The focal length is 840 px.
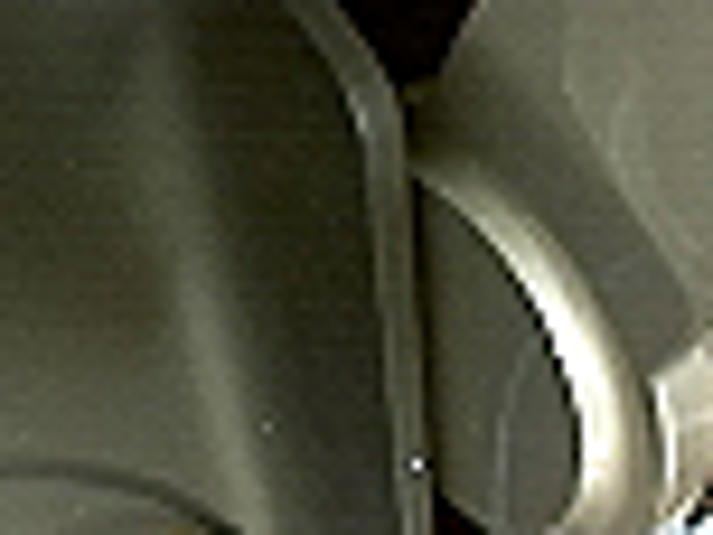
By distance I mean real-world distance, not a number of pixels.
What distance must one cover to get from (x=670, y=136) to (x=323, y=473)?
0.419 ft

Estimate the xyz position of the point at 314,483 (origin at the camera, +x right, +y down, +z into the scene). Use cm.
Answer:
(-1.1, 5.8, 22.7)

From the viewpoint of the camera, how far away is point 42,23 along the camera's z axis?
0.549 ft

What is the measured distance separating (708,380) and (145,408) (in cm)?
12.7

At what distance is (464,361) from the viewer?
195 millimetres

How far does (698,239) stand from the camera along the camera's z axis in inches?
5.70

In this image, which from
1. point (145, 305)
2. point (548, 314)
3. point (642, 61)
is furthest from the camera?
point (145, 305)

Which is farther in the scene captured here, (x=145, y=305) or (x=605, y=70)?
(x=145, y=305)

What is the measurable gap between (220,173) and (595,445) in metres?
0.099

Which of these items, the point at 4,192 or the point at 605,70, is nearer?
the point at 605,70

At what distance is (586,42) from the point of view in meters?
0.148

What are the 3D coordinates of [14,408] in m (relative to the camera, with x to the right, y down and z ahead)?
(-0.076, 0.031, 0.186)

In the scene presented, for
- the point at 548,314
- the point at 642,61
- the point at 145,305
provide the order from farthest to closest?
the point at 145,305 → the point at 548,314 → the point at 642,61

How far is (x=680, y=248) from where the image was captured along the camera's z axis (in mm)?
148

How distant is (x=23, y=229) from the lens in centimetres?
17.7

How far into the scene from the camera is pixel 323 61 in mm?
164

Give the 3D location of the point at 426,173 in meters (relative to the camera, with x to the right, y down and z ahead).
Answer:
(0.015, -0.020, 0.178)

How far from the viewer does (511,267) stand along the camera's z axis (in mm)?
168

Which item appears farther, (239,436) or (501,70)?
(239,436)

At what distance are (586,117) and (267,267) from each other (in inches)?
3.17

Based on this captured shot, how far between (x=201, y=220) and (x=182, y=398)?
4.7cm

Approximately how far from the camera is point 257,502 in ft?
0.751
